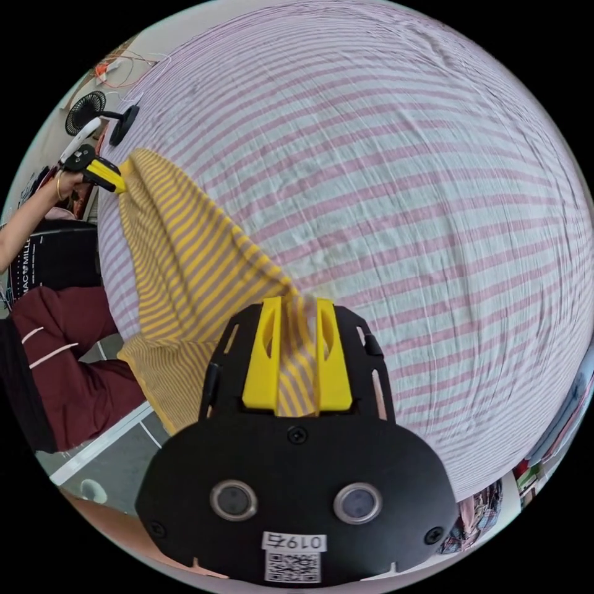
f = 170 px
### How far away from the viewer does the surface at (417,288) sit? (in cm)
approximately 14.2 centimeters

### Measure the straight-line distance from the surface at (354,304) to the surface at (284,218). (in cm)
approximately 10.9 centimeters

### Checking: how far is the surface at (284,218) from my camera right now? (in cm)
approximately 16.0 centimeters

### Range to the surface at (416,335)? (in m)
approximately 0.151 meters

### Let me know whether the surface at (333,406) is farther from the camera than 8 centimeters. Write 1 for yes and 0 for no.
0

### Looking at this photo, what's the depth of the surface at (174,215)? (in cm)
approximately 18.0 centimeters

